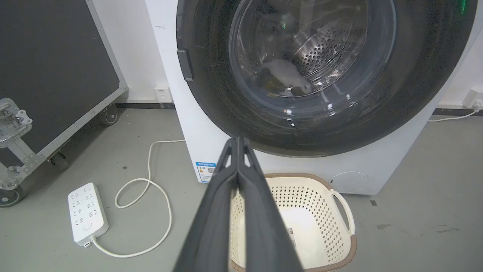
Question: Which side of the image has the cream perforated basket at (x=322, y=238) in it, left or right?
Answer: Right

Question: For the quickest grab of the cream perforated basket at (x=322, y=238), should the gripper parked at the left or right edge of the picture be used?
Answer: Right

